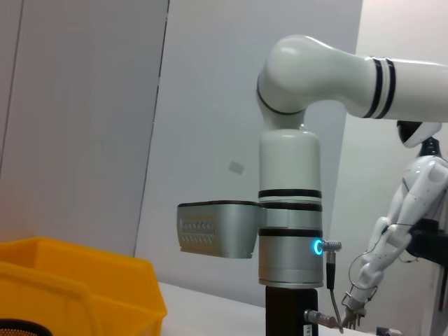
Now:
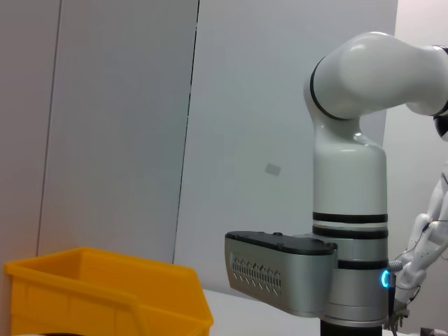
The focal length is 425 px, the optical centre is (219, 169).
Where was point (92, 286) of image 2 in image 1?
[43, 275]
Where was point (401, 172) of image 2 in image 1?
[365, 176]
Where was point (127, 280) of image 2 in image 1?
[82, 271]
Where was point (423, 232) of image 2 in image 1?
[382, 234]
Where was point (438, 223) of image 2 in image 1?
[396, 226]
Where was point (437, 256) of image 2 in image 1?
[395, 258]
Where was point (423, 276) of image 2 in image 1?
[381, 277]
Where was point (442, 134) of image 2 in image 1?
[404, 141]
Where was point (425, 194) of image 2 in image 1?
[386, 198]
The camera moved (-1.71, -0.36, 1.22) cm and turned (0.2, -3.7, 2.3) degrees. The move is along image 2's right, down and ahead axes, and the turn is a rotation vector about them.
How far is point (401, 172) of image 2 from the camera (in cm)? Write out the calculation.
Same point in image 1: (365, 176)
Lens distortion: small
With the camera's turn undone = (365, 176) rotated by (-0.2, 3.7, -2.3) degrees = (397, 171)
Shift in x = 397 - 401 = -4 px, too small to triangulate
Depth by eye: about 243.0 cm
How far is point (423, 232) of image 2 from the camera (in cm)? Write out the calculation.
Same point in image 1: (382, 234)
Lens distortion: small
With the camera's turn undone = (382, 234) rotated by (-0.2, 3.7, -2.3) degrees = (417, 230)
Shift in x = 417 - 423 = -6 px, too small to triangulate
Depth by eye: about 190.7 cm
